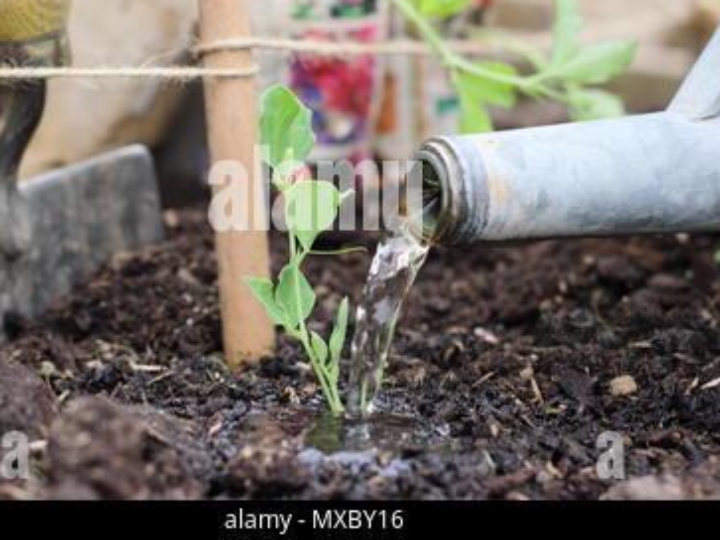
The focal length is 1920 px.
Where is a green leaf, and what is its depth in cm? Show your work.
Pixel: (284, 128)
Edges: (278, 86), (288, 159)
Apparent size = √((288 - 278)² + (159 - 86)²) = 74 px
Real size ≈ 2.7 cm
Distance = focal length · real size / apparent size = 1920 · 2.7 / 74 = 70.1 cm
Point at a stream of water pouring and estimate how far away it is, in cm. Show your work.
Pixel: (381, 314)
Edges: (352, 415), (407, 225)
Apparent size = √((407 - 352)² + (415 - 225)²) = 198 px
Real size ≈ 7.6 cm
Distance = focal length · real size / apparent size = 1920 · 7.6 / 198 = 73.7 cm
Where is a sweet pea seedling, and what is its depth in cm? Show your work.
Pixel: (300, 233)
Edges: (280, 86), (332, 411)
Apparent size = √((332 - 280)² + (411 - 86)²) = 329 px
Real size ≈ 12.2 cm
Distance = focal length · real size / apparent size = 1920 · 12.2 / 329 = 71.2 cm
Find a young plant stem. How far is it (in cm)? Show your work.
Pixel: (306, 334)
Edges: (288, 235), (334, 413)
Apparent size = √((334 - 288)² + (413 - 235)²) = 184 px
Real size ≈ 6.9 cm
Distance = focal length · real size / apparent size = 1920 · 6.9 / 184 = 72.0 cm
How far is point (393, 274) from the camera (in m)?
0.739
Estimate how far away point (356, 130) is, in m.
0.996
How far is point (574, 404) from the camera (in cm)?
74.4
